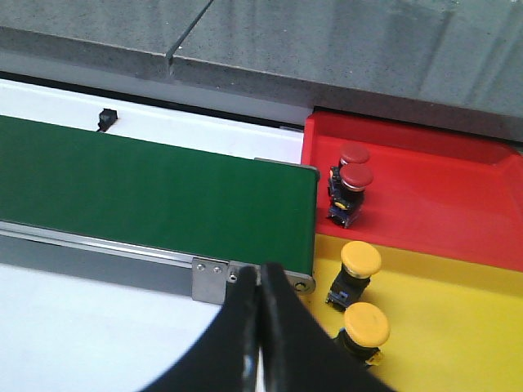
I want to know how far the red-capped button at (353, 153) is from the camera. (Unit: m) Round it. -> Looks like 0.49 m.
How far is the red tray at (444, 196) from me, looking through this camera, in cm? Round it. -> Its depth is about 57 cm.
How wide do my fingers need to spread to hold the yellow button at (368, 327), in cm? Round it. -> Just about 4 cm.
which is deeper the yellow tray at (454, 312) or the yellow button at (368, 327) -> The yellow tray, I'd say.
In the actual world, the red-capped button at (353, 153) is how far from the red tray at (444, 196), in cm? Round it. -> 17 cm or so.
